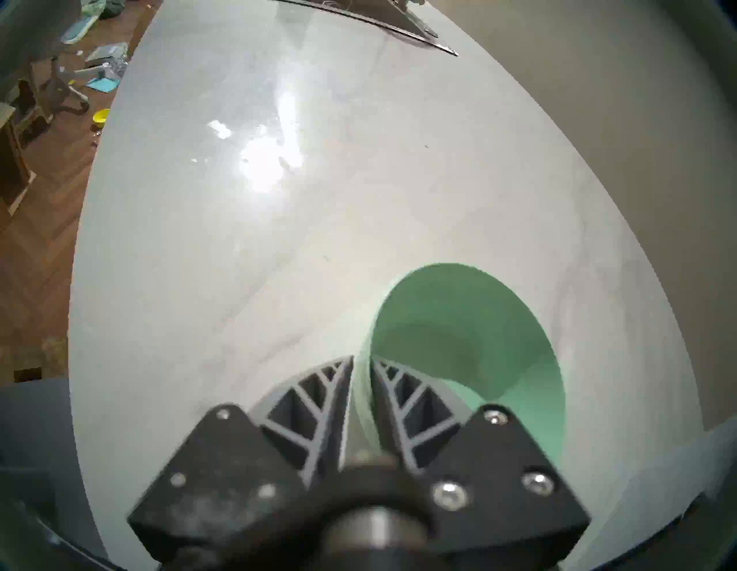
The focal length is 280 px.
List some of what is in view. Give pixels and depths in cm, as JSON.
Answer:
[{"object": "green bowl", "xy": [471, 330], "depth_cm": 17.4}, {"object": "white marble counter", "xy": [279, 240], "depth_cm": 16.7}]

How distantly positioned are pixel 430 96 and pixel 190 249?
372 mm

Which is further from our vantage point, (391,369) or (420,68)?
(420,68)

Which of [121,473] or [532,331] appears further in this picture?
[532,331]

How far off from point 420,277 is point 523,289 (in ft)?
0.485

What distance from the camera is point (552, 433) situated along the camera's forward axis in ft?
0.431

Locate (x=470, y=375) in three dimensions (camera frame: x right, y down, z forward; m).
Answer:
(0.068, 0.059, 0.173)

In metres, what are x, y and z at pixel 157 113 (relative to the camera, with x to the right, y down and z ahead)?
(-0.150, -0.123, 0.173)

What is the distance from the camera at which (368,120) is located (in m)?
0.268

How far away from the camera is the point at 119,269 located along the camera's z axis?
12.3 cm

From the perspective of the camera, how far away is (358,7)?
1.561 feet

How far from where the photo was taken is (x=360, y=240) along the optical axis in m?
0.192

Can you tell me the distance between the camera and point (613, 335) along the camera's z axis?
28.1 cm

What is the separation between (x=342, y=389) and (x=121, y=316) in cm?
10.8

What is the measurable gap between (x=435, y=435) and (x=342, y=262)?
0.412 ft

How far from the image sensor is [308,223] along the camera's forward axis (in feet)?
0.594

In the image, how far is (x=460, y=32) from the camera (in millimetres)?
748

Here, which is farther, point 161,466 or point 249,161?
point 249,161
